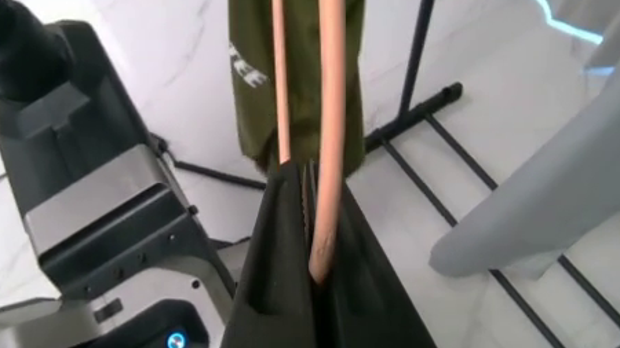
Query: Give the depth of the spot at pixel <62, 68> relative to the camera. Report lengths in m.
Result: Roughly 0.462 m.
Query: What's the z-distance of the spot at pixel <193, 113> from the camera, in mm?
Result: Around 1320 mm.
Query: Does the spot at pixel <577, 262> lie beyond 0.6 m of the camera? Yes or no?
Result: yes
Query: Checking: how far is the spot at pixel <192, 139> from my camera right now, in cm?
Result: Maybe 128.2 cm.
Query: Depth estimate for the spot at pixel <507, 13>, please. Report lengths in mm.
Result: It's about 1416 mm away.
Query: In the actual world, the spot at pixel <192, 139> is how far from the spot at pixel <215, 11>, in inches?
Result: Roughly 19.1 in.
